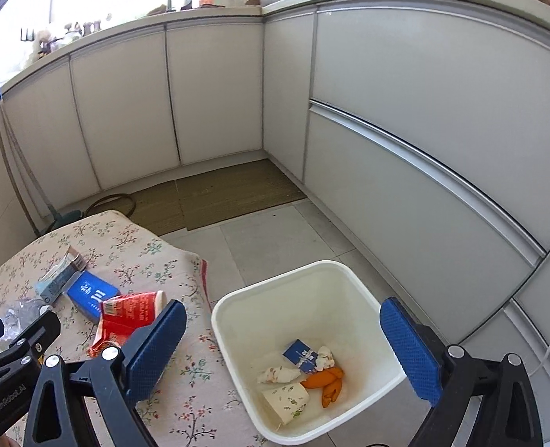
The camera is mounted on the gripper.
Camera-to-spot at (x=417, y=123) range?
0.380 m
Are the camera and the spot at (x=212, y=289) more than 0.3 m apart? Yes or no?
yes
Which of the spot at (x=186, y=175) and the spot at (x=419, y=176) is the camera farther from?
the spot at (x=186, y=175)
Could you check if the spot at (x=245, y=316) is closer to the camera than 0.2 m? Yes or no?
no
